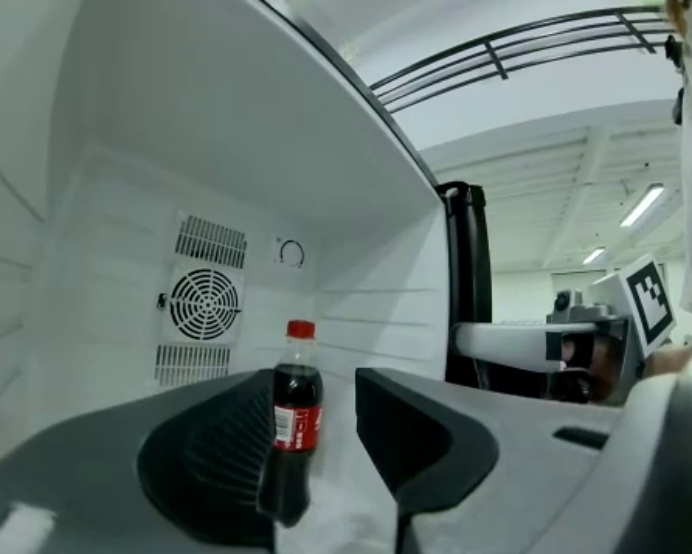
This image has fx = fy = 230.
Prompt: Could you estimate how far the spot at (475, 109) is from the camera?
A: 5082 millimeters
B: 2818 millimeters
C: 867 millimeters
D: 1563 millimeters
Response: D

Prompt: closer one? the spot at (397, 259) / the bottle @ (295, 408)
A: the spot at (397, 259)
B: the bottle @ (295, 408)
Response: B

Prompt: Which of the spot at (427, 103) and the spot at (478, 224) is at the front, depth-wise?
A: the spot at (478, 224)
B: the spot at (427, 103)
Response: A

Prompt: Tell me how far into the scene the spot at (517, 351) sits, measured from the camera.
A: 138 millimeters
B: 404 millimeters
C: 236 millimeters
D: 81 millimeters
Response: A

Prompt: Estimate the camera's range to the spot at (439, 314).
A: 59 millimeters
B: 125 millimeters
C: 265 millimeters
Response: C

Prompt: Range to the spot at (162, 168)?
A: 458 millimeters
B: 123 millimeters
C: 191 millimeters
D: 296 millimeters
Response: C

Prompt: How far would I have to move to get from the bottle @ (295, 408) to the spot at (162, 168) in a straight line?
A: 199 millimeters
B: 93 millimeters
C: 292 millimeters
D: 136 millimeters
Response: C

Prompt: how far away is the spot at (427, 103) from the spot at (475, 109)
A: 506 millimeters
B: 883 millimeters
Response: A

